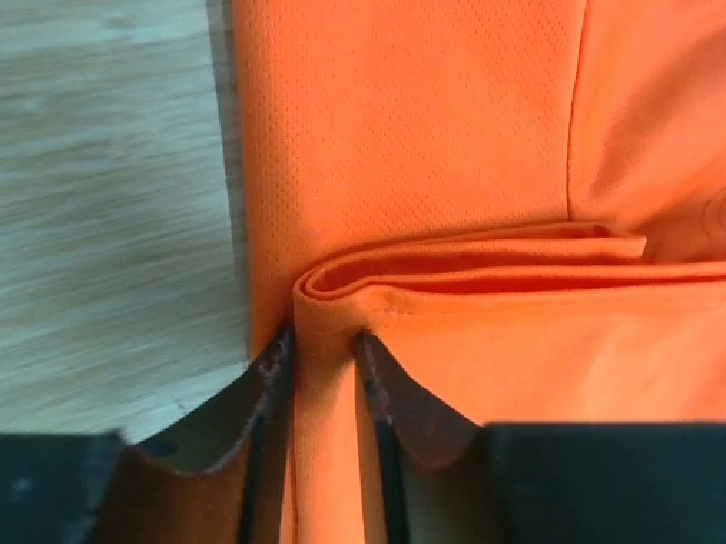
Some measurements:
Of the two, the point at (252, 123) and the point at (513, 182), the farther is the point at (513, 182).
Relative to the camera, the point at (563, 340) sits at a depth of 7.1 inches.
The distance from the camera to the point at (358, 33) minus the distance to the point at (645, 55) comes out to -1.3 inches.
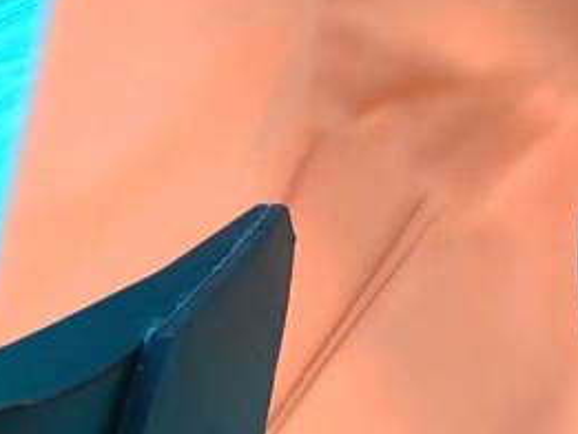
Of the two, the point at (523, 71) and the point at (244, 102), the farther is the point at (244, 102).
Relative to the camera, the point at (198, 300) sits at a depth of 4.0 inches.
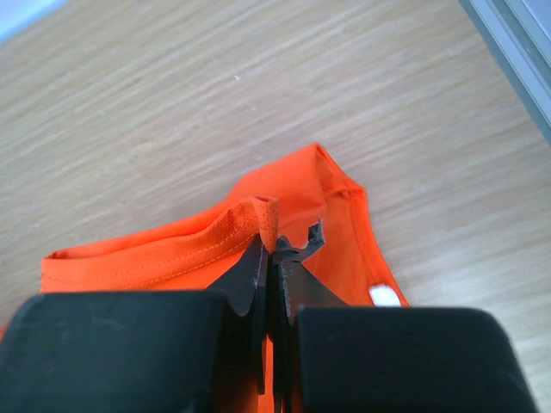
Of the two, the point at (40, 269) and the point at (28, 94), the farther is the point at (28, 94).
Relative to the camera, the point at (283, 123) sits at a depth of 11.0 inches.
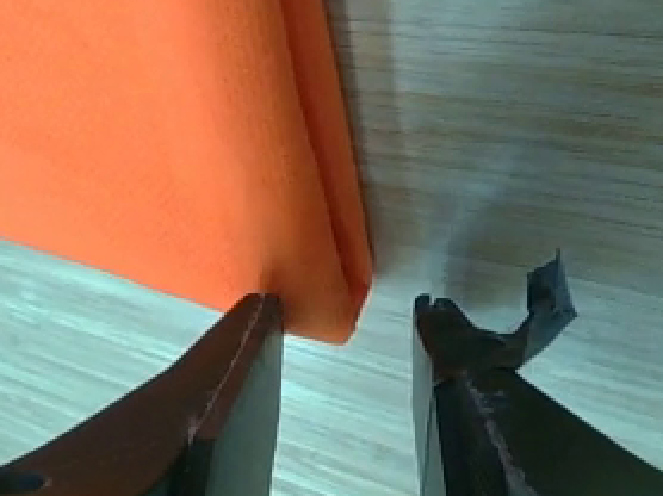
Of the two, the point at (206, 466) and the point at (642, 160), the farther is the point at (642, 160).
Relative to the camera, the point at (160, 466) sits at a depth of 3.1 inches.
